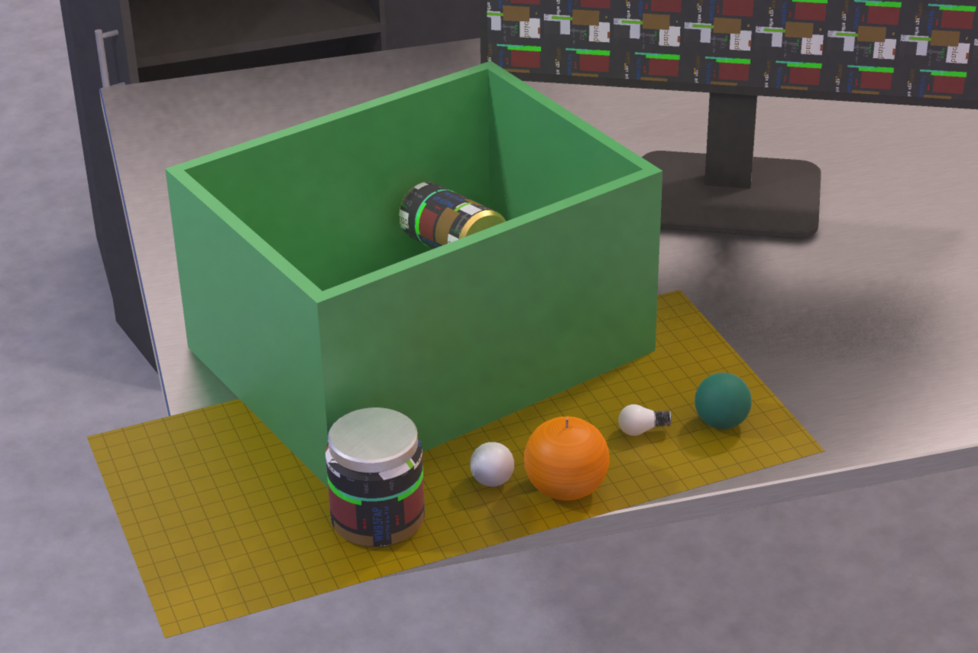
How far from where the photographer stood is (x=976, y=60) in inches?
84.63

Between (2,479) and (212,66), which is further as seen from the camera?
(212,66)

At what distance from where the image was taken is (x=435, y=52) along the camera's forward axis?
103.65 inches

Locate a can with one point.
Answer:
[442, 215]

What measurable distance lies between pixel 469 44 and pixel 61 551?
1.03 metres

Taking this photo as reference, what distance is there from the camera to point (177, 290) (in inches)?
84.92

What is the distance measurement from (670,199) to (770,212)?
0.390 ft

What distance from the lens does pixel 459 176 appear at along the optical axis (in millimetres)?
2159

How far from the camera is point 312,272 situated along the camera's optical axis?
2100mm

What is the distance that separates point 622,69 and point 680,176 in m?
0.17

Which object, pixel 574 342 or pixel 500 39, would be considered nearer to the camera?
pixel 574 342

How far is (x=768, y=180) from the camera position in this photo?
7.601 ft

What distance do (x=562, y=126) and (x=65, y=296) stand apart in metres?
1.79

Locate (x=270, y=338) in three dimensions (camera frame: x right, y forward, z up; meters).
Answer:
(-0.211, 1.859, -0.011)

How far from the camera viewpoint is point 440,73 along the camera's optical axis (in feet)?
8.46

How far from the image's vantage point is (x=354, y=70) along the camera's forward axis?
8.502 ft

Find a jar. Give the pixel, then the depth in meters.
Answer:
[375,477], 1.742 meters

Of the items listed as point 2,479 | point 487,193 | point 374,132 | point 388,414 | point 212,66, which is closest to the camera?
point 388,414

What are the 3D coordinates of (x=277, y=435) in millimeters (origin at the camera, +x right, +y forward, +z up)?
(-212, 1931, -109)
